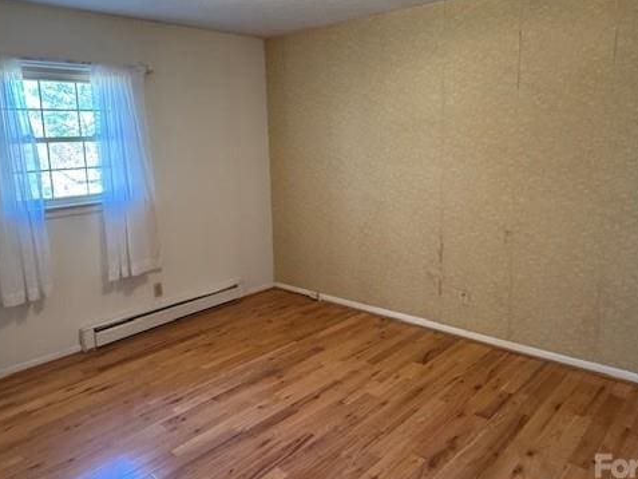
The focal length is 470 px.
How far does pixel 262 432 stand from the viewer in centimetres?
248

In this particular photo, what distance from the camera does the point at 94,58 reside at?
3283 millimetres

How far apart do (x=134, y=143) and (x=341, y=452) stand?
8.51 ft

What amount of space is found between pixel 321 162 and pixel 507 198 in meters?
1.67

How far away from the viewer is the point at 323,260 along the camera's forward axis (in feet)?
14.5

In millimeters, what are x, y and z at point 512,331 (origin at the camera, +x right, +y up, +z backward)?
(1343, -629, -3362)

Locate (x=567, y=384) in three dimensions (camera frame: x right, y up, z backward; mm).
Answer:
(1475, -855, -2906)

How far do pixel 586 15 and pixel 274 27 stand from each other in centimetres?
231

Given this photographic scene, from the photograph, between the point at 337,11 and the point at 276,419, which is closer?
the point at 276,419

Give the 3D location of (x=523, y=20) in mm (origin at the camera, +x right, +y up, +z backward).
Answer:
(1291, 1383, -2940)

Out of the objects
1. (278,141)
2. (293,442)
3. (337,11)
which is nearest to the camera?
(293,442)

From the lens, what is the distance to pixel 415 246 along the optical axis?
3751 mm

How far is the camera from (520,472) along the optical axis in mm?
2174

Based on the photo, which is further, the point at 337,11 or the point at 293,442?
the point at 337,11

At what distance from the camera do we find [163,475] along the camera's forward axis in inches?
86.0

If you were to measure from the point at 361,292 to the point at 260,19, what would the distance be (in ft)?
7.93

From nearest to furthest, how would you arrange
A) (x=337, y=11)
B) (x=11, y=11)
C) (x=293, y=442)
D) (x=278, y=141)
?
(x=293, y=442), (x=11, y=11), (x=337, y=11), (x=278, y=141)

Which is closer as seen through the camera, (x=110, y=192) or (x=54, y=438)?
(x=54, y=438)

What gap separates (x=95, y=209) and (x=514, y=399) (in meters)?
3.05

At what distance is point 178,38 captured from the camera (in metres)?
3.76

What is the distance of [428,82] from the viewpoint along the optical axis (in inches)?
135

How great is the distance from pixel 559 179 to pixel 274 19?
238 cm

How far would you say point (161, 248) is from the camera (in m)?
3.87
